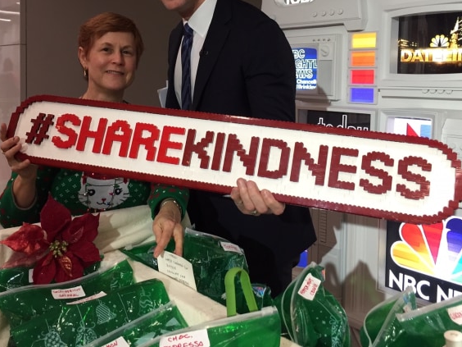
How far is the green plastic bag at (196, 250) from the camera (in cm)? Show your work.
Edge pixels: (121, 250), (224, 302)
Actual span: about 24.7 cm
Apparent span = sqrt((224 - 121)^2 + (302 - 250)^2) = 115 px
Focal length: about 480 px
Distance from the camera = focal length * actual span / apparent span = 480 * 24.7 / 115 = 103.1 cm
